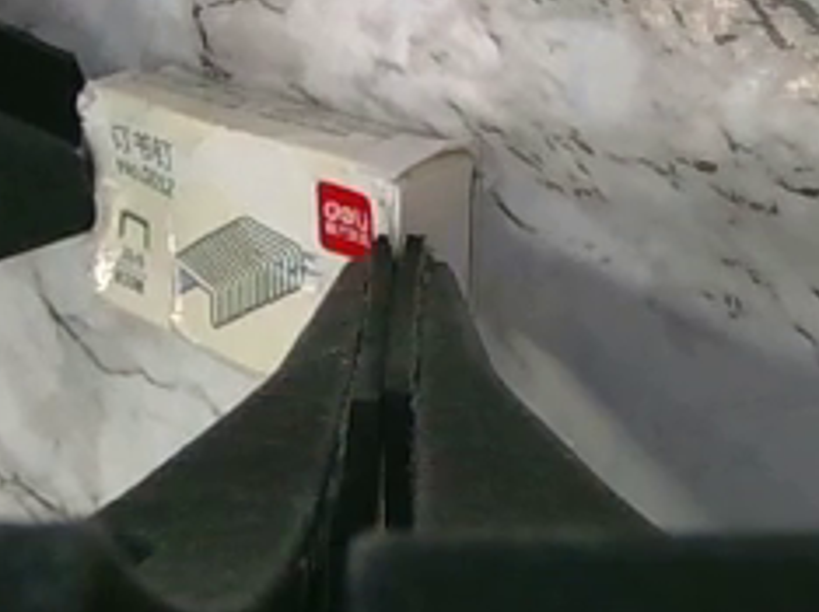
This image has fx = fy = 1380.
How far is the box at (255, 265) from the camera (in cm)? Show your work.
Physical span ≈ 3.2 cm
Endpoints: (231, 357), (297, 107)
Span in the image = √((297 - 231)² + (357 - 107)²) = 259 px
Distance from the camera = focal length · physical span / span in the image = 1380 · 3.2 / 259 = 17.1 cm
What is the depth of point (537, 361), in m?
0.157
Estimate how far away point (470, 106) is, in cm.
15.7
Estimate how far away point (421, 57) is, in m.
0.161
